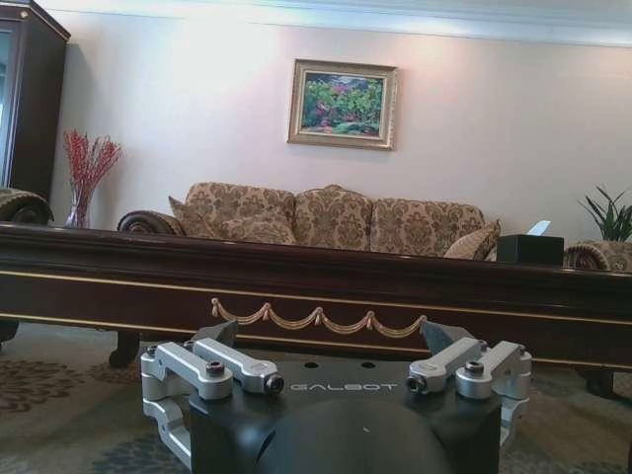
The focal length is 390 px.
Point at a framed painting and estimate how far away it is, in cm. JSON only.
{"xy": [343, 101], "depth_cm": 298.4}
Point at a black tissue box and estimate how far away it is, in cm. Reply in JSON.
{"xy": [516, 249], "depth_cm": 100.1}
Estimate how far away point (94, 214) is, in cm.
297.4
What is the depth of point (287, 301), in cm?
82.4
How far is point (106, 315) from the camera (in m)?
0.83
